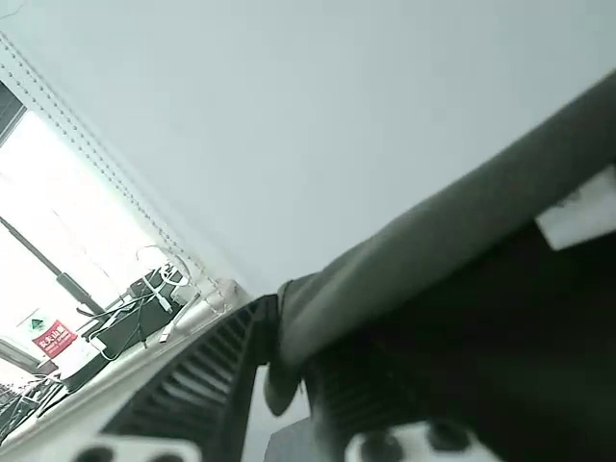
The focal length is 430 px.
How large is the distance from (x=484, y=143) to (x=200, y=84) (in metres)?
0.358

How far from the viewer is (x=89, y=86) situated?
595mm

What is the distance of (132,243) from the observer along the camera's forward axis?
0.878 metres

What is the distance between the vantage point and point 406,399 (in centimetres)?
8.9

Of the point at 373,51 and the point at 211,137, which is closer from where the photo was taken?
the point at 373,51

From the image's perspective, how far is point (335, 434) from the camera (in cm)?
8.2

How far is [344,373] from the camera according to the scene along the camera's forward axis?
0.332 feet

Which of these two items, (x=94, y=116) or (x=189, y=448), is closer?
(x=189, y=448)

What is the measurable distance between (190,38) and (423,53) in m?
0.283

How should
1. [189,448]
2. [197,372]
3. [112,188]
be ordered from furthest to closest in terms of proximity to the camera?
1. [112,188]
2. [197,372]
3. [189,448]

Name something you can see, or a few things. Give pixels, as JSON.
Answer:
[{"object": "shirt", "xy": [433, 250]}]

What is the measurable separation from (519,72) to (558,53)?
0.130ft

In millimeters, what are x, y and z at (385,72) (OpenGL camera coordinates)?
(92, 186, -508)

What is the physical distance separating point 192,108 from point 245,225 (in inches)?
6.92

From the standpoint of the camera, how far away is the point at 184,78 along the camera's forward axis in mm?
564

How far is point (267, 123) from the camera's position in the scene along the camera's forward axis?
22.22 inches

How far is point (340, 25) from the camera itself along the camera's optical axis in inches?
19.60

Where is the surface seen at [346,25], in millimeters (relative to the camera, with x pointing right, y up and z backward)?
(45, 235, -497)
